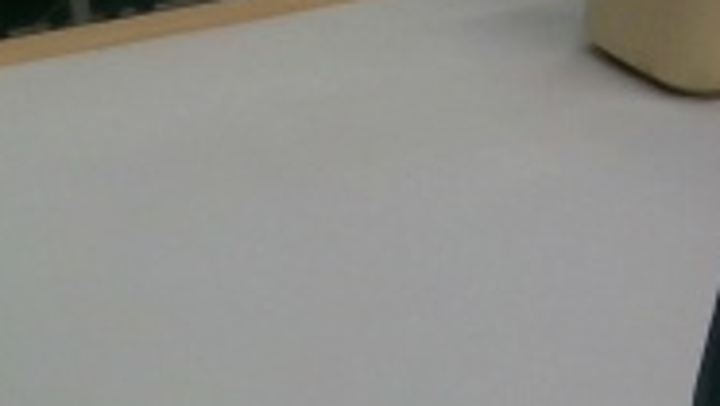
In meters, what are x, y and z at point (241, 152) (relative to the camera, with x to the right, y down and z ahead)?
(-0.048, -0.020, 0.336)

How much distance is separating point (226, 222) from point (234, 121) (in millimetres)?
79

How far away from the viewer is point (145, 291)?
25.6 cm

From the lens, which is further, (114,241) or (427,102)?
(427,102)

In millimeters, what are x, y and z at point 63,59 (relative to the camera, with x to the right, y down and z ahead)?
(-152, -74, 417)

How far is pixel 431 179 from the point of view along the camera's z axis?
1.046 feet

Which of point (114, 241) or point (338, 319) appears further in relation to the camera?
point (114, 241)

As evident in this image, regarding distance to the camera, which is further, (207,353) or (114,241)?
(114,241)

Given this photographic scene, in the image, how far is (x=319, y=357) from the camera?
0.235m

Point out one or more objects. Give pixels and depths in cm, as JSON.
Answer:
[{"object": "tabletop", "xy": [257, 245], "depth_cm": 28.0}]

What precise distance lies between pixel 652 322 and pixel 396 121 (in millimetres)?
141

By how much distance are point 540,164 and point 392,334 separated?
0.116 metres

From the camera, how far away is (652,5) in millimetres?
374

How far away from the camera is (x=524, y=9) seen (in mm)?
473

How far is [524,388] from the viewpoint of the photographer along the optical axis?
0.751 feet

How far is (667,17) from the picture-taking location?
37.0 cm

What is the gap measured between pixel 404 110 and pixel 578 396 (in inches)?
6.73

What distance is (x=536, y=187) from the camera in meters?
0.317
